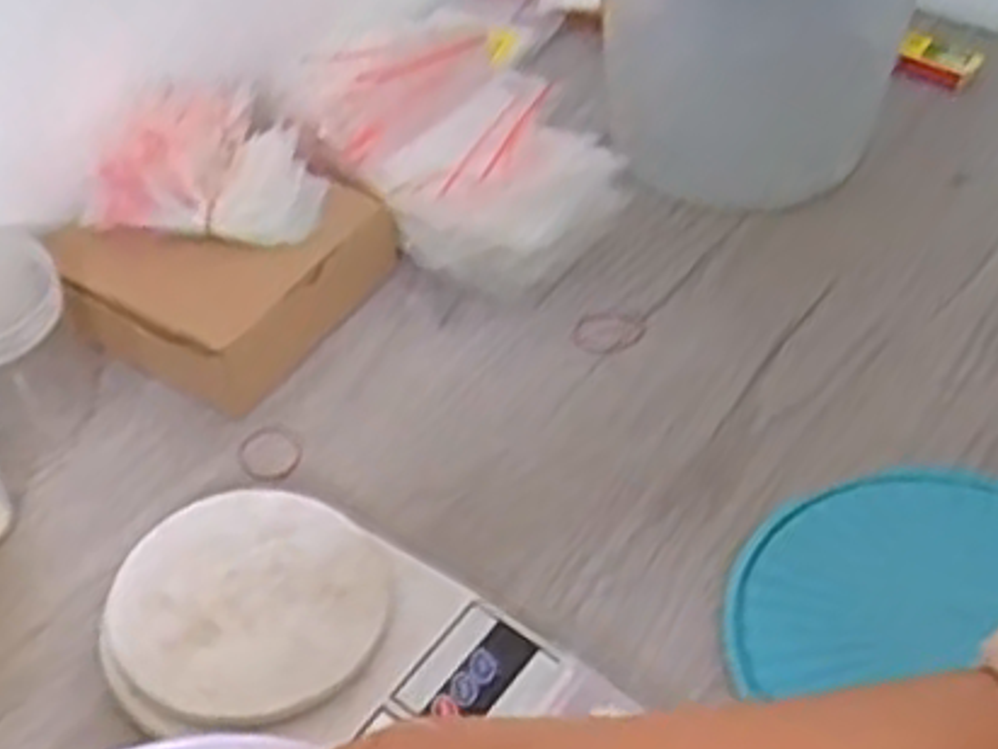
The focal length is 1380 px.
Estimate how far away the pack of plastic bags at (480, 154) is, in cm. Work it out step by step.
Edge pixels: (355, 44), (571, 264)
True span: about 19.2 cm
Apparent span = sqrt((571 - 355)^2 + (264 - 44)^2) = 308 px
Depth = focal length * true span / apparent span = 1380 * 19.2 / 308 = 86.0 cm
